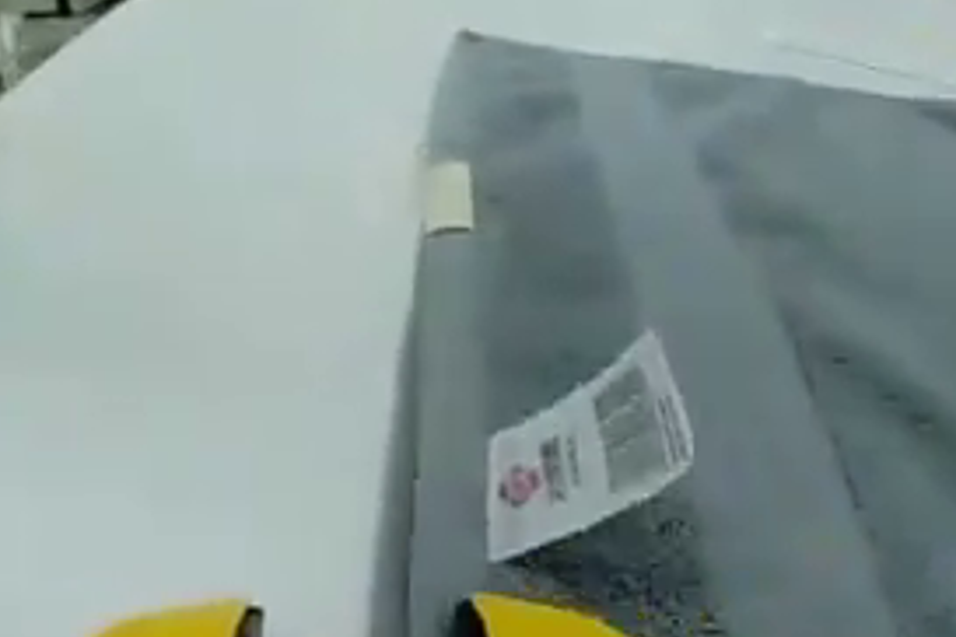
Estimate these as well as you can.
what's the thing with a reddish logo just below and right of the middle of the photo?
a white printed label
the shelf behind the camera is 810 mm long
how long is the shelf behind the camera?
810 mm
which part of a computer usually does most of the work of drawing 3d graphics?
the gpu
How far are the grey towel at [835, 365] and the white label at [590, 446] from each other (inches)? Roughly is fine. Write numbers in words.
four inches
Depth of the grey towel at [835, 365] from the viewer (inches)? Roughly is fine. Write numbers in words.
seven inches
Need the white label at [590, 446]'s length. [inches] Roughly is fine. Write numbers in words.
two inches
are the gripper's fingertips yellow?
yes, they are
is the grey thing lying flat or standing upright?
it's lying flat on the white surface.
